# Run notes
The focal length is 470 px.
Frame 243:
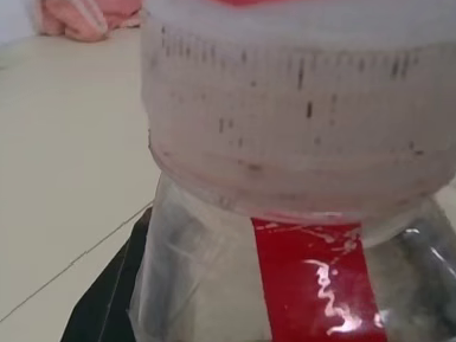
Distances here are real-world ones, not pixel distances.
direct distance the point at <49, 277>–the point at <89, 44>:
47.5 centimeters.
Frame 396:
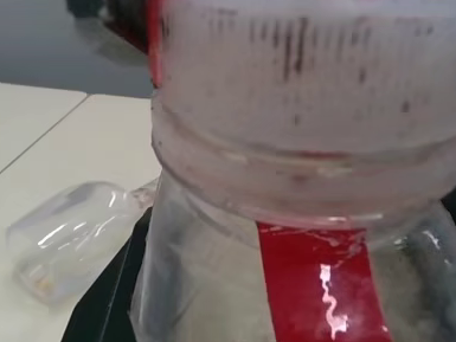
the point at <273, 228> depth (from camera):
6.0 centimeters.
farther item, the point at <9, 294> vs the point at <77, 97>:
The point at <77, 97>.
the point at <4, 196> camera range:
43.3 centimeters.
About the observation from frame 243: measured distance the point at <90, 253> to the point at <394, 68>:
29.1 centimeters.
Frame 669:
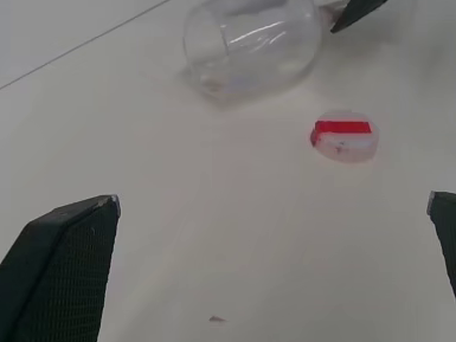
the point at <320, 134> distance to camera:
27.3 centimeters.
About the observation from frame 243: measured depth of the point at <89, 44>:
69.2 centimeters.
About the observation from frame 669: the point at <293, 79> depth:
33.4 centimeters.
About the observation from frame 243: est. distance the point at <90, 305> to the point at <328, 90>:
4.5 centimeters.
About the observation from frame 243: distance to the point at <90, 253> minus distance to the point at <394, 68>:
25.8 centimeters.
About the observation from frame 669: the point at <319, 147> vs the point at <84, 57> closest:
The point at <319, 147>.
